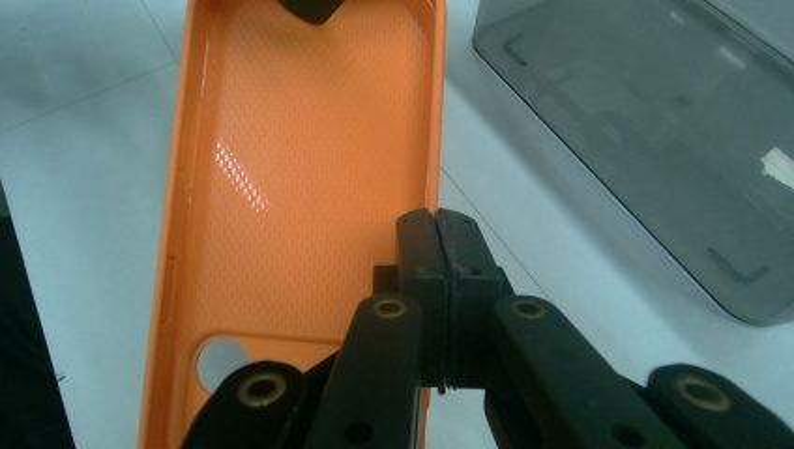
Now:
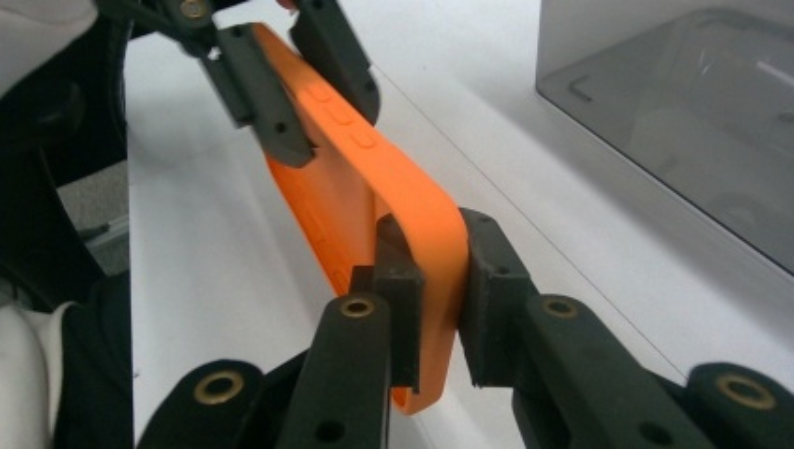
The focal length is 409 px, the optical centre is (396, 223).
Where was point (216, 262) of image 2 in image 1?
[133, 243]
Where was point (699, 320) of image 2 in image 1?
[601, 293]
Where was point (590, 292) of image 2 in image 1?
[517, 270]
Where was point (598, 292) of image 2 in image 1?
[524, 270]
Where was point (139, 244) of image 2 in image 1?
[24, 220]
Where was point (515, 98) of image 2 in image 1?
[454, 53]
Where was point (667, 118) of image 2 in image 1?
[591, 91]
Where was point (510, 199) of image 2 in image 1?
[447, 172]
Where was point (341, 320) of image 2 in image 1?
on the gripper
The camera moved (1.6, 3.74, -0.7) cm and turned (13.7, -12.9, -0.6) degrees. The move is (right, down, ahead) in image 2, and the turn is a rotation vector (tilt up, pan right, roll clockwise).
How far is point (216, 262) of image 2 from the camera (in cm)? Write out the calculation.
Same point in image 1: (133, 243)
Lens distortion: small
Corrected for the turn = (133, 243) rotated by (-13.7, 12.9, 0.6) degrees = (241, 335)
Disparity in y = 335 - 262 = 73 px
Pixels from centre = 335 - 223 = 112 px
Depth = (focal length * move down - pixels from centre * move ahead) / disparity = (409 * 3.74 - 112 * (-0.7)) / 73 = (1529.66 - (-78.4)) / 73 = 1608.06 / 73 = 22.0 cm
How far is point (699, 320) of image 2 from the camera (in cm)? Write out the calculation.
Same point in image 1: (601, 293)
Lens distortion: small
Corrected for the turn = (601, 293) rotated by (-13.7, 12.9, 0.6) degrees = (757, 426)
Disparity in y = 426 - 320 = 106 px
Pixels from centre = 426 - 223 = 203 px
Depth = (focal length * move down - pixels from centre * move ahead) / disparity = (409 * 3.74 - 203 * (-0.7)) / 106 = (1529.66 - (-142.1)) / 106 = 1671.76 / 106 = 15.8 cm
